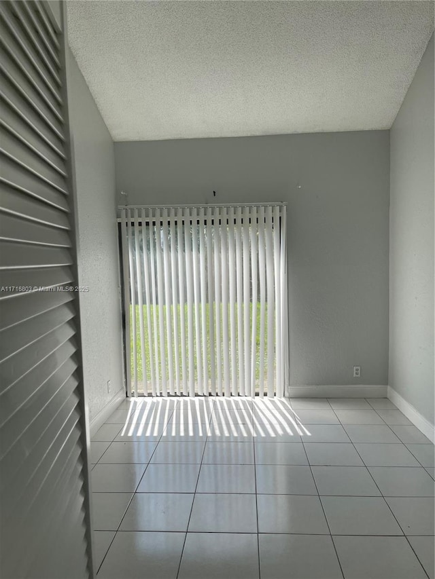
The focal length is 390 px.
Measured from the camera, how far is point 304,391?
13.5 feet

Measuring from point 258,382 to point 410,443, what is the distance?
1.58m

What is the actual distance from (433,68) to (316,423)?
2960mm

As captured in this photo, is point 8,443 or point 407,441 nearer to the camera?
point 8,443

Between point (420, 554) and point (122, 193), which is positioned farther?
point (122, 193)

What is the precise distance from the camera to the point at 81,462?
113cm

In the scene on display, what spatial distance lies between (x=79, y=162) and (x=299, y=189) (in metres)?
2.12

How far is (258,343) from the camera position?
13.3 ft

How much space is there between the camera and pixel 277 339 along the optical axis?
4039 millimetres

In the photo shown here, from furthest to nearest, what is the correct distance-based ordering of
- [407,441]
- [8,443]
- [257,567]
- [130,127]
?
[130,127], [407,441], [257,567], [8,443]

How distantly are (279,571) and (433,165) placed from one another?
286 cm

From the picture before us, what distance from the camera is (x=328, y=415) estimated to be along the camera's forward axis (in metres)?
3.64

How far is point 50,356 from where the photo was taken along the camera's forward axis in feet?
3.04

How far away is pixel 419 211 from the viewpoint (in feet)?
10.7

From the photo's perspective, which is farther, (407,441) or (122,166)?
(122,166)

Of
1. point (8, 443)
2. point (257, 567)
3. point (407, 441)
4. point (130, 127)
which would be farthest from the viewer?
point (130, 127)

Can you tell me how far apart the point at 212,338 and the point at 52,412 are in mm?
3153

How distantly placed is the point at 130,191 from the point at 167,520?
3107 millimetres

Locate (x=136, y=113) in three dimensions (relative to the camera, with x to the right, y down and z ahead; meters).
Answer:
(-0.76, -1.66, 3.71)

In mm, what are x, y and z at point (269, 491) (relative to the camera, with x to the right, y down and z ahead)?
(313, 1219, 2375)

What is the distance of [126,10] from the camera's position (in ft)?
8.77

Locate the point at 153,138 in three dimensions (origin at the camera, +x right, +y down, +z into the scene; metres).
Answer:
(-0.66, -1.56, 4.08)

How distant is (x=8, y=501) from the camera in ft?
2.26
